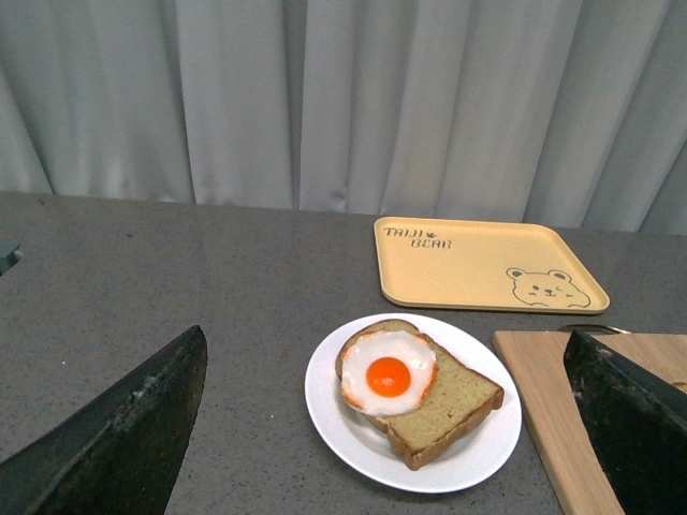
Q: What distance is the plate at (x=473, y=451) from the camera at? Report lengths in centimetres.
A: approx. 36.2 centimetres
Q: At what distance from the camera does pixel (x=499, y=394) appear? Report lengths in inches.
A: approx. 15.1 inches
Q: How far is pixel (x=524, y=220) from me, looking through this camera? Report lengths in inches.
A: approx. 31.1 inches
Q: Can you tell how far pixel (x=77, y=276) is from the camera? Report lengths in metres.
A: approx. 0.569 metres
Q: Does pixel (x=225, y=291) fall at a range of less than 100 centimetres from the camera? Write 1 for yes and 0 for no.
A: 1
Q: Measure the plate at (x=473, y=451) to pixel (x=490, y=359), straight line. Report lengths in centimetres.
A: approx. 10.9 centimetres
